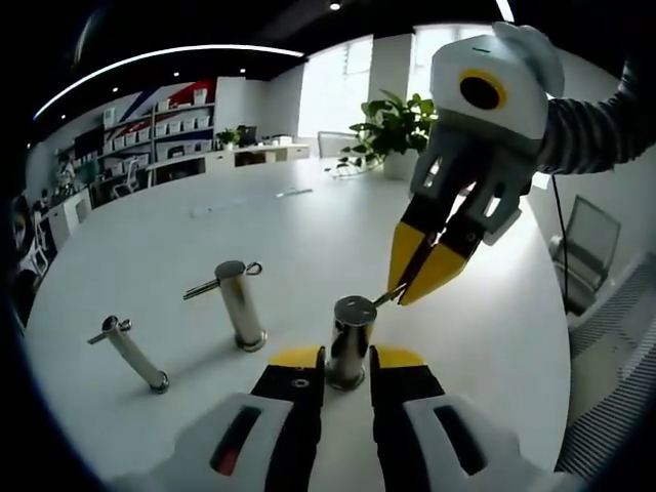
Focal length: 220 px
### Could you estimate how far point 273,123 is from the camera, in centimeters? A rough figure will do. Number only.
439

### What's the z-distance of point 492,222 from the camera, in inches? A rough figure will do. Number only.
4

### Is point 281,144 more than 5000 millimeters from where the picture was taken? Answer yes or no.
no

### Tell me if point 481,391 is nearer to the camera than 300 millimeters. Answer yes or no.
yes

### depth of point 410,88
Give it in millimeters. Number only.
2054

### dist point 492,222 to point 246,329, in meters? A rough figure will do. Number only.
0.17

